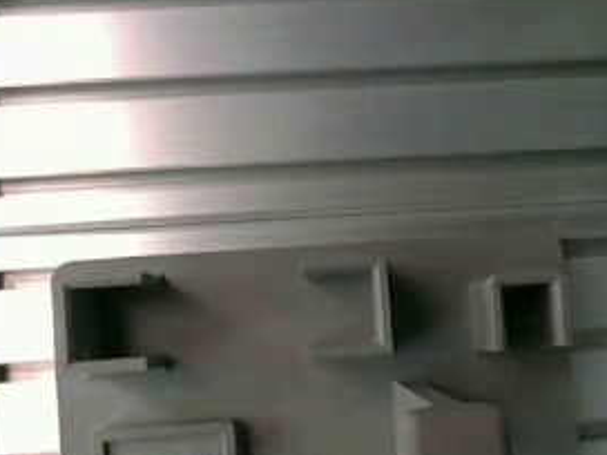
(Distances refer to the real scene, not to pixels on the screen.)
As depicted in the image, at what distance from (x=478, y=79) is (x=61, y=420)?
0.233 m

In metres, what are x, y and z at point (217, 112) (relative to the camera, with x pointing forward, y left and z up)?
(0.395, 0.037, 0.049)

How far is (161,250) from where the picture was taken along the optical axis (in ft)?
1.277

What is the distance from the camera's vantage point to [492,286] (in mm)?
336

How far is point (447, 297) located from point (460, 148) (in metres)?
0.067

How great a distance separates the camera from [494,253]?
14.78 inches

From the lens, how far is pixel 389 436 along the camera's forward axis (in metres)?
0.368

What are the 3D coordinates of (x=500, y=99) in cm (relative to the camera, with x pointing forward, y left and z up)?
(39.1, -8.7, 5.6)

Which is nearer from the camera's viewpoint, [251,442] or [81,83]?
[251,442]

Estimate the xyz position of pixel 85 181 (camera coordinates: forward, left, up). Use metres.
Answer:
(0.395, 0.094, 0.019)

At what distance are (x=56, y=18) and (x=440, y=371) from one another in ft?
0.746

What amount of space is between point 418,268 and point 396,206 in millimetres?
30

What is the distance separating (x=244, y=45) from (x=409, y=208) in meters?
0.102

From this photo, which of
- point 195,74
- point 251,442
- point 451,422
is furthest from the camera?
point 195,74

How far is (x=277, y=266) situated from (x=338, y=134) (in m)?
0.064

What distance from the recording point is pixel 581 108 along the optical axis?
0.389 metres

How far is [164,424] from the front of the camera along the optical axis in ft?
1.197

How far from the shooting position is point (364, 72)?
0.395 meters

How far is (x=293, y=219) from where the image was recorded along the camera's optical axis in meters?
0.388

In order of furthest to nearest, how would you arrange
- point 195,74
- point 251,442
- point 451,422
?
point 195,74, point 251,442, point 451,422

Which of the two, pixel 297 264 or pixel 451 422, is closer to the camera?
pixel 451 422

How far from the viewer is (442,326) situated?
1.222ft

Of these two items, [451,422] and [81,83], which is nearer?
[451,422]
